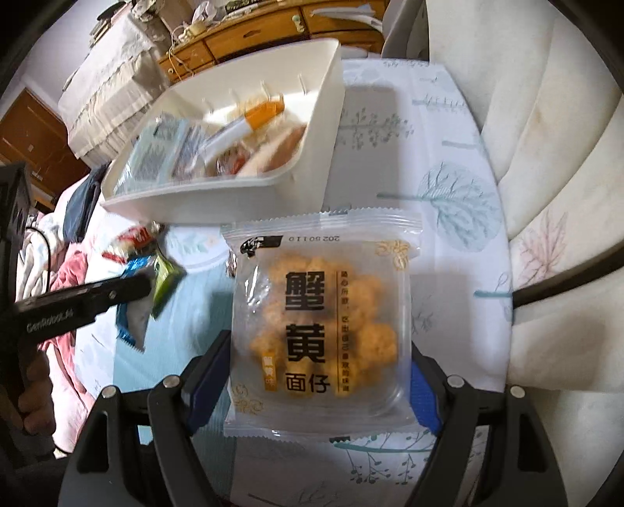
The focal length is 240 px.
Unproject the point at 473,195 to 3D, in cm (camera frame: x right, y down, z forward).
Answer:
(15.8, -7.2, 19.0)

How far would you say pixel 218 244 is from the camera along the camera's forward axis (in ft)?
0.789

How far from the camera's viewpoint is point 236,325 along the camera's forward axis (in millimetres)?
104

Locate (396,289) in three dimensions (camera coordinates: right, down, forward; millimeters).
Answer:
(36, 9, 99)

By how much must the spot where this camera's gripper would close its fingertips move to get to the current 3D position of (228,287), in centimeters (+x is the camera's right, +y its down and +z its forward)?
(-8.4, -1.8, 9.3)

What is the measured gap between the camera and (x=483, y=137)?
0.660 ft

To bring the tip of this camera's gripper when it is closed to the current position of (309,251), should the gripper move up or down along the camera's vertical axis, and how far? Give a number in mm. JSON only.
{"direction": "up", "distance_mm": 44}

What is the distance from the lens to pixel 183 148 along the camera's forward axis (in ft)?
0.794

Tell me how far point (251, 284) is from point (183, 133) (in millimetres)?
272

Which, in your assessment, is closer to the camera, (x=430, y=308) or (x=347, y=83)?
(x=430, y=308)

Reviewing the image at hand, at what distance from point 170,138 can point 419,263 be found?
325 mm

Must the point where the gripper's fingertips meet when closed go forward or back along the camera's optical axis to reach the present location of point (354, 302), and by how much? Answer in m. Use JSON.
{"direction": "back", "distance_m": 0.031}

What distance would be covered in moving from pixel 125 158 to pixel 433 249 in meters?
0.425

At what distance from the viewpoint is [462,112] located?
22.0 cm

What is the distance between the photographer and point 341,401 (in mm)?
89

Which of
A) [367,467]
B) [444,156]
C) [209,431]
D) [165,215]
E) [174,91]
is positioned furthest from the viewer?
[174,91]

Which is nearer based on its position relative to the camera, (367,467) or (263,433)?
(263,433)

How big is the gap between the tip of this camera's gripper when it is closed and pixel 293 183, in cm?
9.5

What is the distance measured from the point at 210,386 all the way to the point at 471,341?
0.188 meters

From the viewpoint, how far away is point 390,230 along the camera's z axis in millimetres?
109

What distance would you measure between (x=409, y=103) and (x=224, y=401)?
40.9 cm

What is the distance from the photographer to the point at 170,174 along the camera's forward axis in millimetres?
230

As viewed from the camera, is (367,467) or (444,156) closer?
(367,467)

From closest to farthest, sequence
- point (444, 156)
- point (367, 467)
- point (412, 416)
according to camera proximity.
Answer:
point (412, 416) → point (367, 467) → point (444, 156)

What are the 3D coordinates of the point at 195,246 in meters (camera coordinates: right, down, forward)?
(-0.135, -0.025, 0.248)

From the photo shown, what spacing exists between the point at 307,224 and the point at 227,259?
0.465 ft

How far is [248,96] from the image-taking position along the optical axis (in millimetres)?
299
